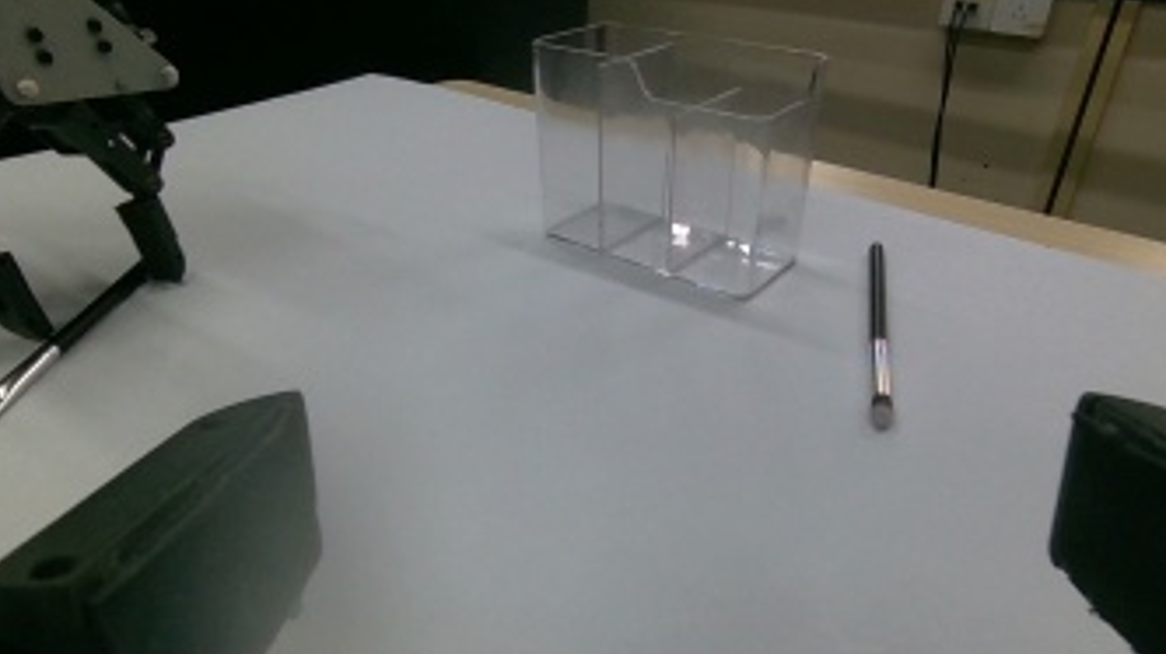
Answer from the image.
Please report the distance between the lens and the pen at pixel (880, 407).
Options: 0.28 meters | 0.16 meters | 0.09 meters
0.28 meters

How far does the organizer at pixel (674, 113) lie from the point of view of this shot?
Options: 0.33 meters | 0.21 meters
0.33 meters

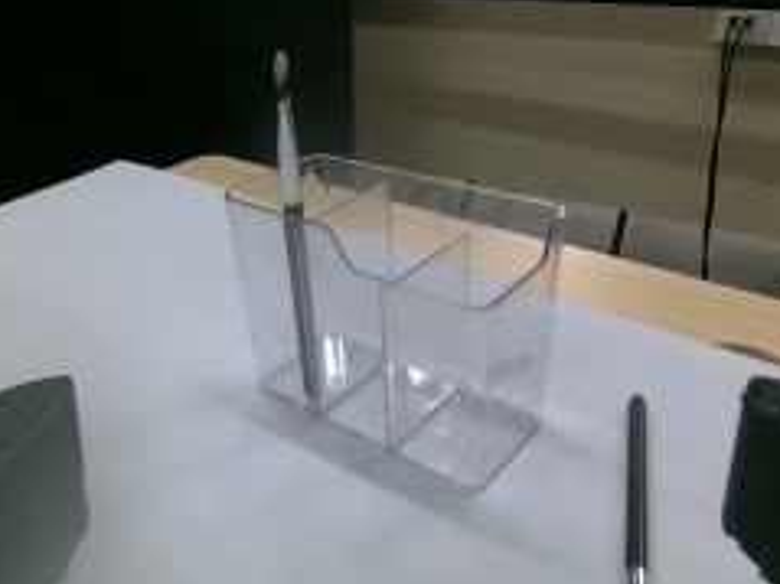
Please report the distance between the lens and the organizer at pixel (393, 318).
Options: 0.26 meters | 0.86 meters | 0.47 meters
0.26 meters

